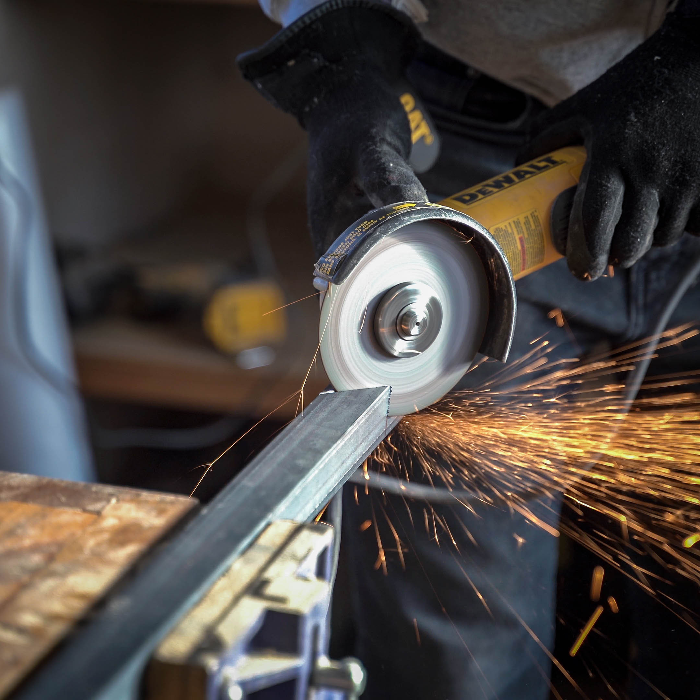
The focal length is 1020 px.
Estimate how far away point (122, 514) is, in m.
0.513
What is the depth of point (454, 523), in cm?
85.1
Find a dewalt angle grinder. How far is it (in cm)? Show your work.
Pixel: (437, 281)
Edges: (328, 375), (584, 155)
Span in pixels = √((584 − 328)² + (375 − 155)²) = 338 px
Actual span ≈ 22.2 cm
Depth = focal length × actual span ÷ span in pixels = 1020 × 22.2 ÷ 338 = 67.0 cm
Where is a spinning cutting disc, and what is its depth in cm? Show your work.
Pixel: (407, 317)
Edges: (355, 388), (460, 236)
Span in pixels = √((460 − 355)² + (388 − 236)²) = 185 px
Actual span ≈ 12.0 cm
Depth = focal length × actual span ÷ span in pixels = 1020 × 12.0 ÷ 185 = 66.2 cm
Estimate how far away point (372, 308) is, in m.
0.652
